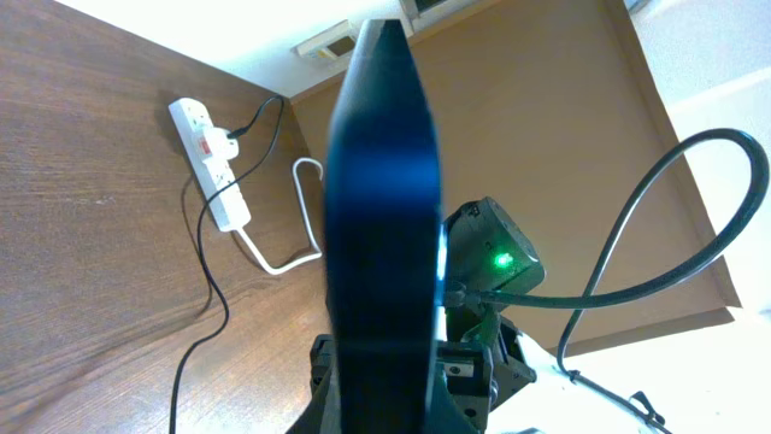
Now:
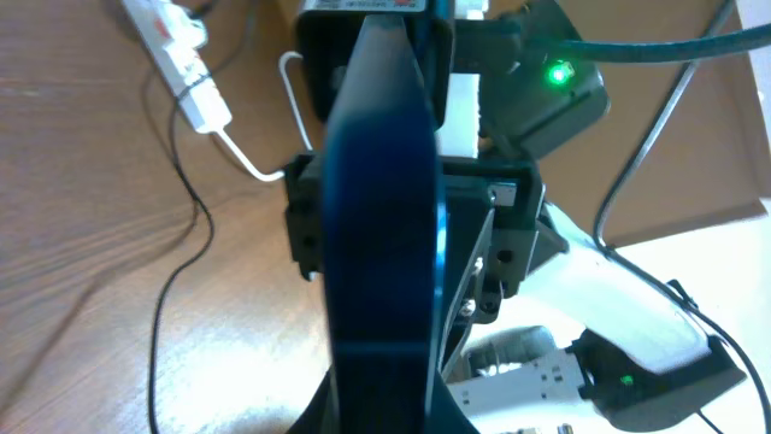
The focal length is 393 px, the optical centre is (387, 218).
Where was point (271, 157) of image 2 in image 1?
[280, 251]
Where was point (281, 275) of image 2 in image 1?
[281, 366]
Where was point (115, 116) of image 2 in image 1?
[158, 218]
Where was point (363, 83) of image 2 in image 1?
moved
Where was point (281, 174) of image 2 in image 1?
[288, 268]
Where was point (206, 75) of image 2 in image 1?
[233, 181]
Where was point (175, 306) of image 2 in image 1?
[187, 393]
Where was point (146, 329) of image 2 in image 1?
[161, 415]
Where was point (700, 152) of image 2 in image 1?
[667, 260]
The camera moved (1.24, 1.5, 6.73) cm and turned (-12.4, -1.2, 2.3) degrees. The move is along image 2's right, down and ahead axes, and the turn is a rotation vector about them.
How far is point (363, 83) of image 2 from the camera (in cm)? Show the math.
Same point in image 1: it moved, so can't triangulate
Estimated depth ≈ 5.8 cm
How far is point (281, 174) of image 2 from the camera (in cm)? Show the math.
Same point in image 1: (288, 268)
Lens distortion: small
Without the rotation = (288, 268) rotated by (12.4, 1.2, -2.3) degrees = (298, 186)
Shift in x = 298 − 281 = 17 px
Pixels from centre = 298 − 387 = -89 px
Depth = (focal length × move right − pixels from centre × move ahead) ÷ shift = (393 × 1.24 − (-89) × 6.73) ÷ 17 = (487.32 − (-598.97)) ÷ 17 = 1086.29 ÷ 17 = 63.9 cm
